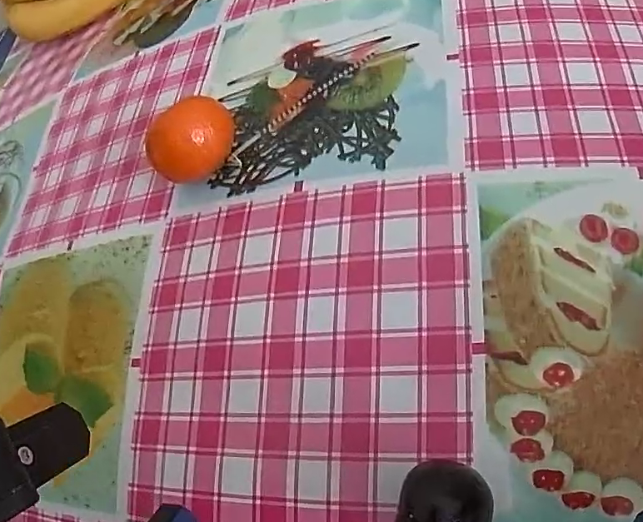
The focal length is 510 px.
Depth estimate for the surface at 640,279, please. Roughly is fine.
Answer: I'd say 0.13m.
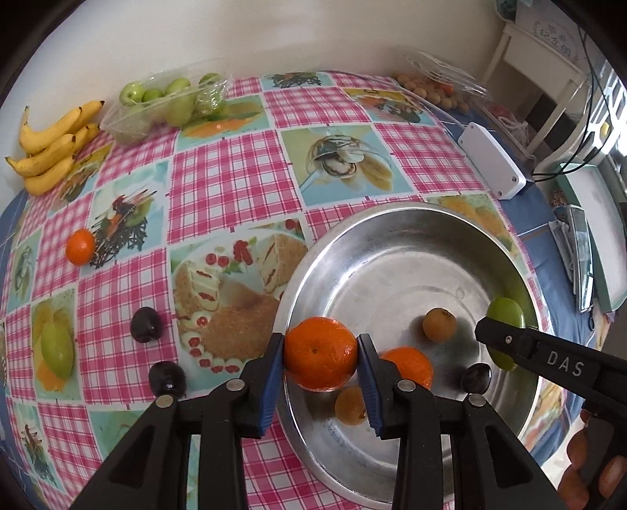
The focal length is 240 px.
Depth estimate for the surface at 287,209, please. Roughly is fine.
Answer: I'd say 0.20m.
